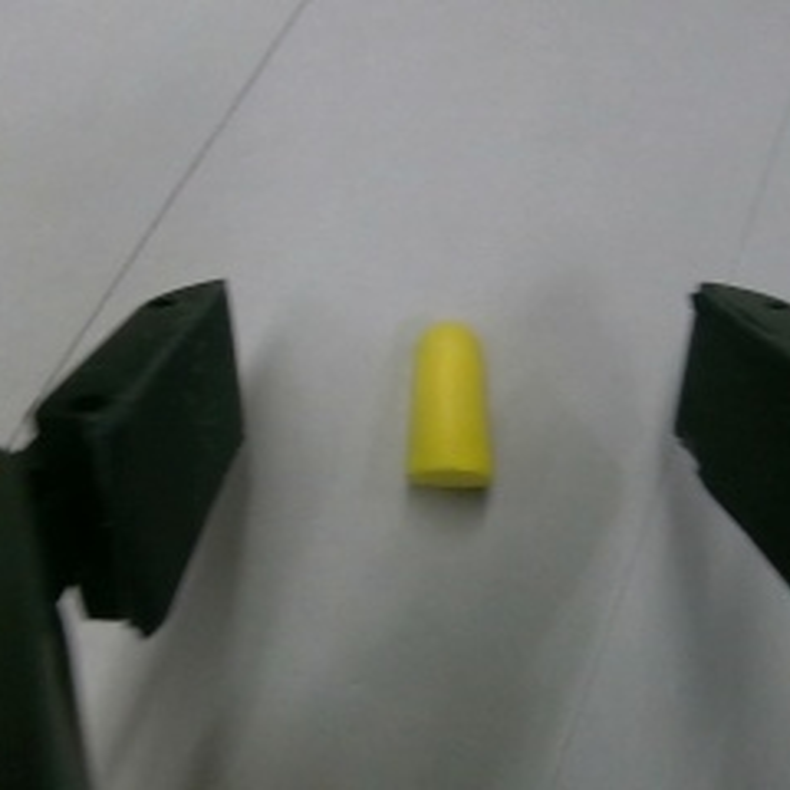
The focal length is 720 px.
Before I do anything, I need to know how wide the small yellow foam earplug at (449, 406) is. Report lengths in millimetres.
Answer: 12 mm
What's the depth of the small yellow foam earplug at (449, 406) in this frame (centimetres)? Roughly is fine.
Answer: 10 cm
